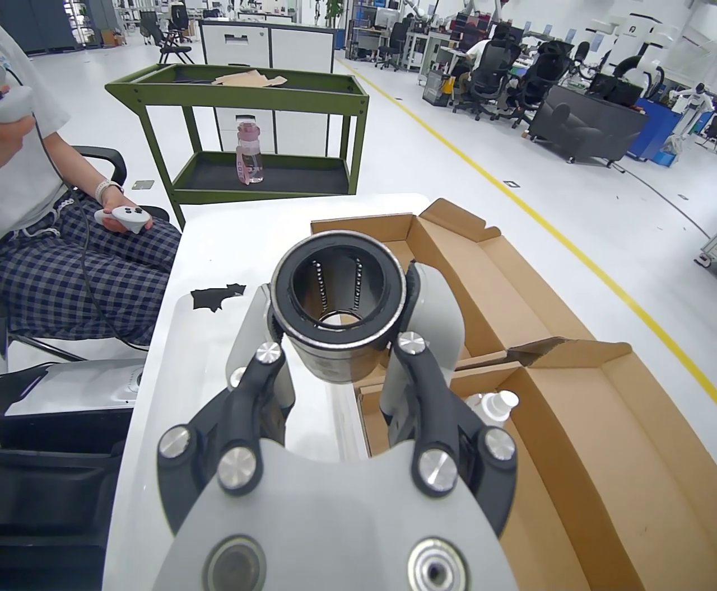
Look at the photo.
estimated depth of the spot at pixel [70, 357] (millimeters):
637
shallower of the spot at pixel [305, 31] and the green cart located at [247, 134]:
green cart located at [247, 134]
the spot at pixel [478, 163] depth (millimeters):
2334
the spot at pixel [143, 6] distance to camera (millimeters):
3918
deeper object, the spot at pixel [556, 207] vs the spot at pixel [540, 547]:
spot at pixel [556, 207]
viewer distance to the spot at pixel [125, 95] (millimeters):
672
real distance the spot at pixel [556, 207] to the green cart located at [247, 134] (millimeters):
2189
